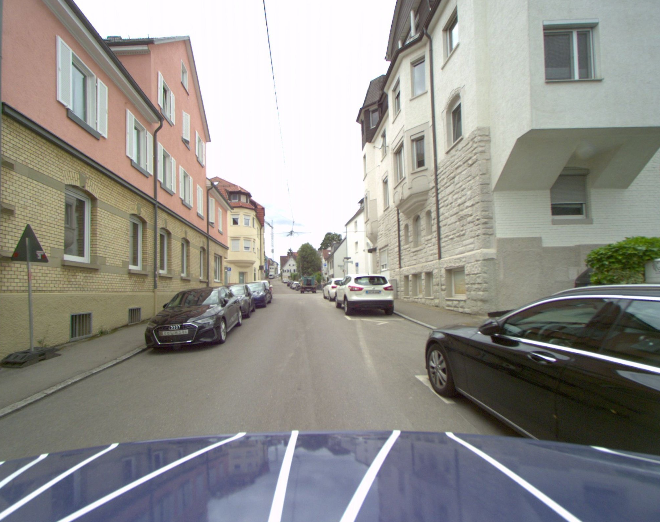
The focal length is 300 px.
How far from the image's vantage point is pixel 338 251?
53232 mm

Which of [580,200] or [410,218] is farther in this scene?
[410,218]

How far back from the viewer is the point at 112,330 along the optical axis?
329 inches

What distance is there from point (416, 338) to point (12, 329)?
9.01 m

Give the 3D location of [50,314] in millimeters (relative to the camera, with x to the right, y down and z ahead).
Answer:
(-6426, 1208, 6113)

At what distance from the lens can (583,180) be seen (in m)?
10.5

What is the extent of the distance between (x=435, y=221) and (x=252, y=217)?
2771cm

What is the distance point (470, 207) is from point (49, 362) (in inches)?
475

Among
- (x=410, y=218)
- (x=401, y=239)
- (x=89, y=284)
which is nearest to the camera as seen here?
(x=89, y=284)

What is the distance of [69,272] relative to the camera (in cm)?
684

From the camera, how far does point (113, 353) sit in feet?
21.4

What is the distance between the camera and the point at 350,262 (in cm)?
4407

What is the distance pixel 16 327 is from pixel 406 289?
15208mm

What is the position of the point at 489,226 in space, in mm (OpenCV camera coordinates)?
(4759, -997, 9887)

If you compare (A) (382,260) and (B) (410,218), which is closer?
(B) (410,218)

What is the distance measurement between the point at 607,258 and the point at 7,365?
1110 cm

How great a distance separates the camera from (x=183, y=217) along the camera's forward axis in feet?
47.8

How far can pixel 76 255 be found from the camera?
25.4 feet

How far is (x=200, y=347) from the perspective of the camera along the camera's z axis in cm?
622

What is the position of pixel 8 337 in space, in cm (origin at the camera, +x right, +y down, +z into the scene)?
(-632, 148, 511)

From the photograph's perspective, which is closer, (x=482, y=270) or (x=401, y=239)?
(x=482, y=270)

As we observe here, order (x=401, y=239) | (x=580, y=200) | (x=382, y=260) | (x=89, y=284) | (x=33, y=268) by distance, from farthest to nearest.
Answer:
(x=382, y=260) > (x=401, y=239) > (x=580, y=200) > (x=89, y=284) > (x=33, y=268)

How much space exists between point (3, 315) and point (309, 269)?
72928 millimetres
